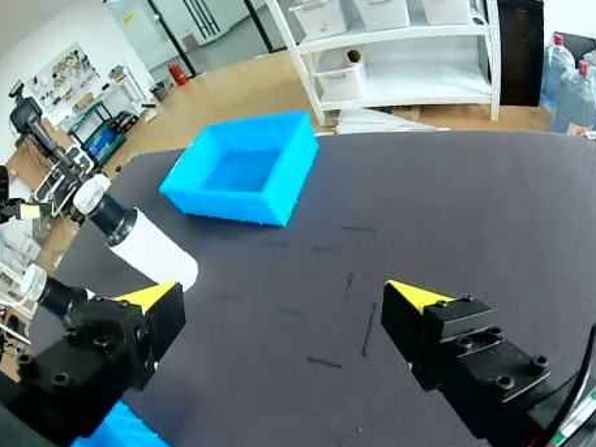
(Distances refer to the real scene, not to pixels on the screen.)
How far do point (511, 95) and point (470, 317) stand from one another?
5.492 feet

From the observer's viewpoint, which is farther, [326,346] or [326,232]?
[326,232]

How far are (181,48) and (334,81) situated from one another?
136.78 inches

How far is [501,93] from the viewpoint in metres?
1.089

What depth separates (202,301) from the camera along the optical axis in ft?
1.144

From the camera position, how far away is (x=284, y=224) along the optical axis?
1.213ft

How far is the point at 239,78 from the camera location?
3.006 metres

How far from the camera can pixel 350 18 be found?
119.8cm

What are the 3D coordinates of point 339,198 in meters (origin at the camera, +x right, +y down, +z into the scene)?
(0.055, -0.033, 0.364)

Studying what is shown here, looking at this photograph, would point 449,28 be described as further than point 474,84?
No

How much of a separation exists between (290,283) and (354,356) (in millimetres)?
117

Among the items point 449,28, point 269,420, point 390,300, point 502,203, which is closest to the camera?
point 390,300

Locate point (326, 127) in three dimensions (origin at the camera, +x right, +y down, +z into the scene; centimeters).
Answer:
(18.8, -62.4, 171.0)

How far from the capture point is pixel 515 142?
0.981 feet

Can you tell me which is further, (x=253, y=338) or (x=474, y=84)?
(x=474, y=84)

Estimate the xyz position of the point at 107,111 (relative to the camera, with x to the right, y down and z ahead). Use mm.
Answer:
(-2972, -1644, 3270)

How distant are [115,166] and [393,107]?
3280 mm

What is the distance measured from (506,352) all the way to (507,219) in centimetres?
27.8

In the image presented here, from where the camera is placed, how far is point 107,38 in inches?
120.89

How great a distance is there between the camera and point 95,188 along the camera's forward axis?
0.799 ft

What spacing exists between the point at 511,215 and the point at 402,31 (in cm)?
117.9

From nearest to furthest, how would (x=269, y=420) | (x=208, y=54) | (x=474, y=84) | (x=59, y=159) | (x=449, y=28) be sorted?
(x=269, y=420)
(x=449, y=28)
(x=474, y=84)
(x=59, y=159)
(x=208, y=54)

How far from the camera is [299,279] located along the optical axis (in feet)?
1.056
